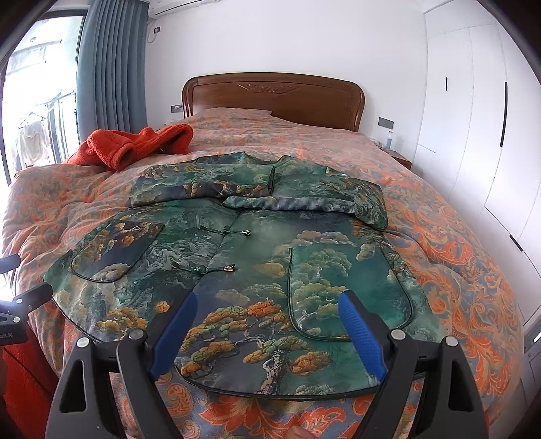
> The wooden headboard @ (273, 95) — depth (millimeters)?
It's roughly 1586 mm from the lens.
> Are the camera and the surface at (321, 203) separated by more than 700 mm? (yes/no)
No
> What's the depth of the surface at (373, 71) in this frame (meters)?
The camera is 1.315 m from the surface at (373, 71).
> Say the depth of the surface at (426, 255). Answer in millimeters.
I'd say 304 mm.
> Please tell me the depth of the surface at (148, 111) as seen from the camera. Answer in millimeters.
Its depth is about 1935 mm.
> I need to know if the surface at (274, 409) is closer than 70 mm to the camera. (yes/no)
No
